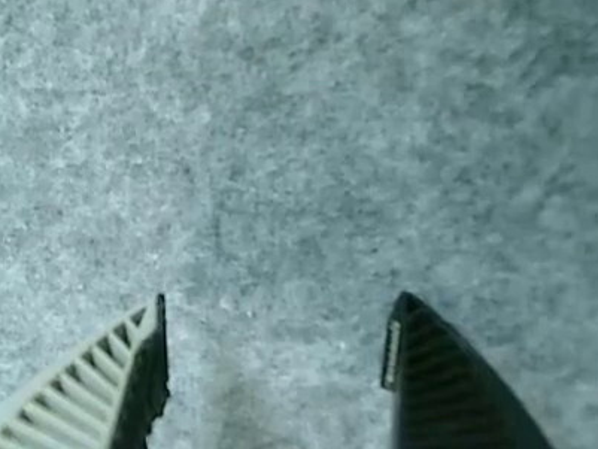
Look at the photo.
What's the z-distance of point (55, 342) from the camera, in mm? 190 millimeters.
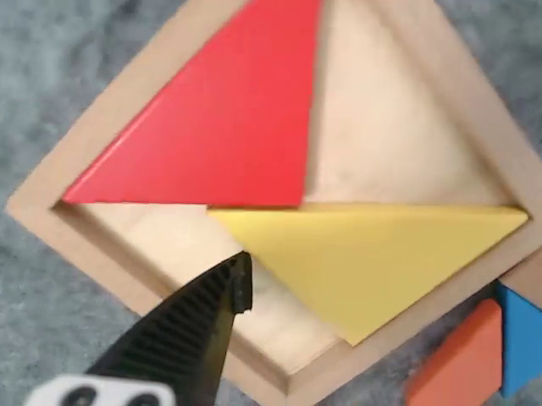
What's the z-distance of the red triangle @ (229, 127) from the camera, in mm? 104 millimeters.
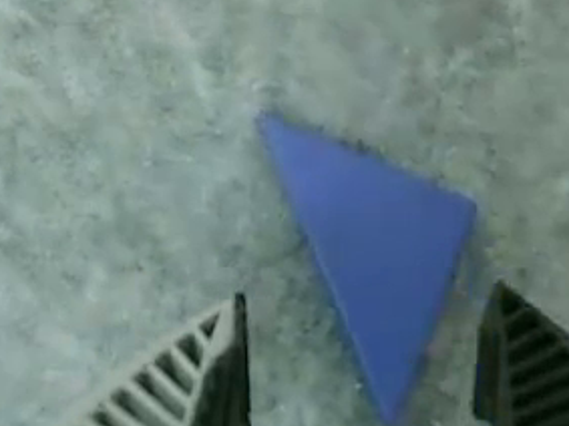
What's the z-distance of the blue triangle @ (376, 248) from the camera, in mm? 176 millimeters.
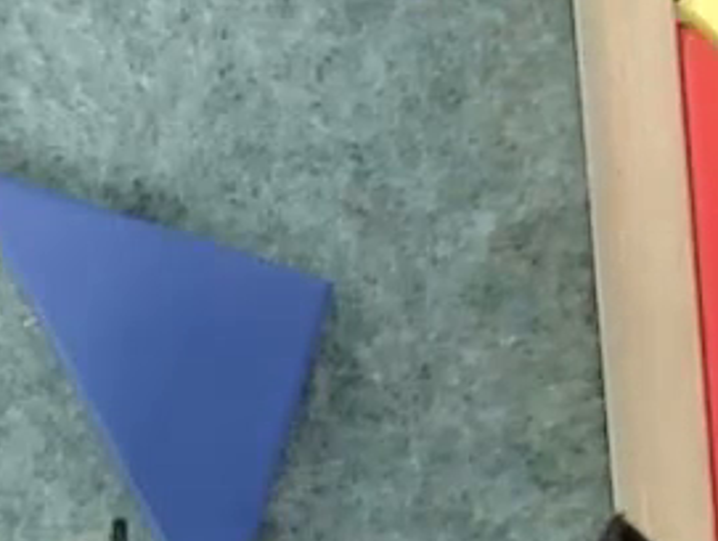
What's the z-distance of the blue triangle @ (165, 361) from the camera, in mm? 145 millimeters.
